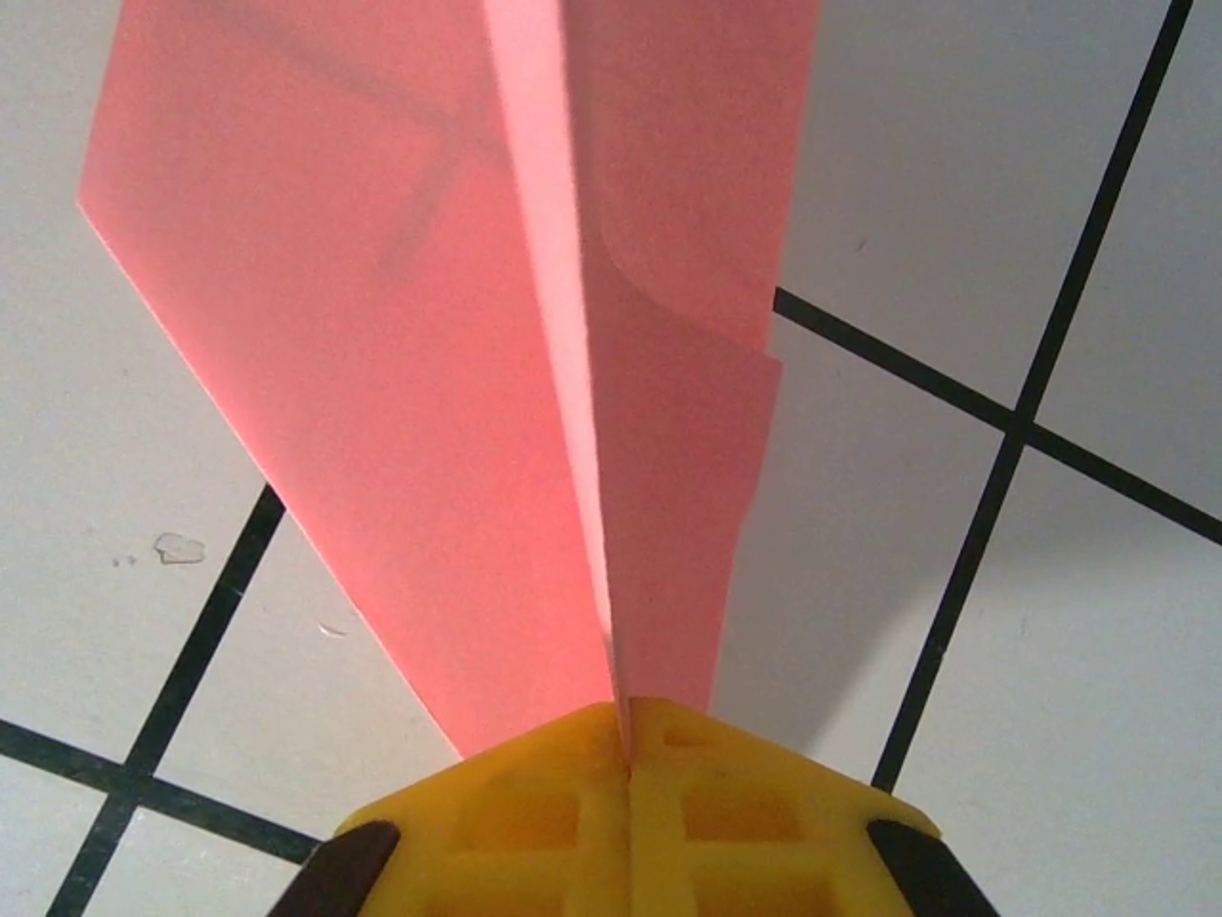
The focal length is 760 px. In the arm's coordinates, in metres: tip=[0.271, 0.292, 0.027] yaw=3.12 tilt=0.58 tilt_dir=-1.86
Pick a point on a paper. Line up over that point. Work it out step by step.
Paper: at (455, 249)
Where the gripper would land: (606, 715)
Error right in the picture ≈ -0.021 m
Error up in the picture ≈ 0.068 m
Picture right, in the arm's axes = (cos(yaw), sin(yaw)) = (cos(3.12), sin(3.12)) = (-1.000, 0.022)
Picture up, in the arm's axes = (-sin(yaw), cos(yaw)) = (-0.022, -1.000)
Move = error right × picture right + error up × picture up = -0.021 × (-1.000, 0.022) + 0.068 × (-0.022, -1.000) = (0.020, -0.068) m
Target = tip + move = (0.271, 0.292) + (0.020, -0.068) = (0.291, 0.224) m
Distance to move = √(0.020² + (-0.068)²) = 0.071 m
Lined up already (within 0.02 m)? 0.071 ≥ 0.02, so no
